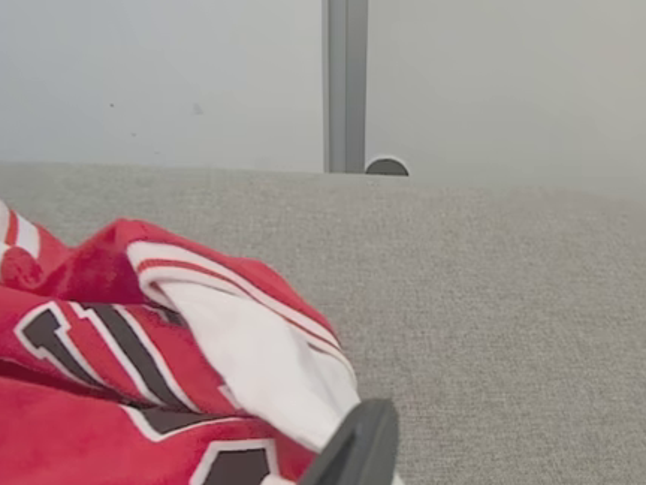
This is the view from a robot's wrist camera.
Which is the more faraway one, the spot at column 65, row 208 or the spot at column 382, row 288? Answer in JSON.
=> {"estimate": "spot at column 65, row 208"}
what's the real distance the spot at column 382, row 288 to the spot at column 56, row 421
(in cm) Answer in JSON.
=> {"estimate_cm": 18.0}
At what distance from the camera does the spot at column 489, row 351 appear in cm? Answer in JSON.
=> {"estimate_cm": 29.3}
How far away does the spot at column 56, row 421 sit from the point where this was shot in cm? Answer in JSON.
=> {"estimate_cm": 17.0}
